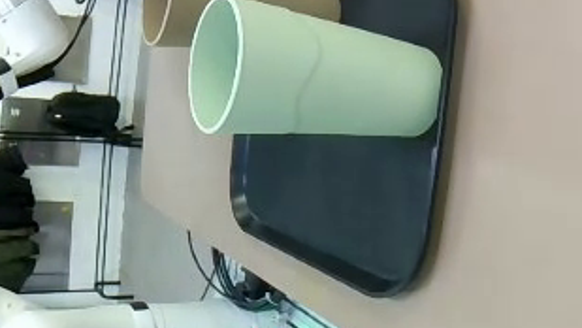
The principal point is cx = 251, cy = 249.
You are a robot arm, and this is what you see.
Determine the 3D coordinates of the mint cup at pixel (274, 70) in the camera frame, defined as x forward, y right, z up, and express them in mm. (382, 12, 107)
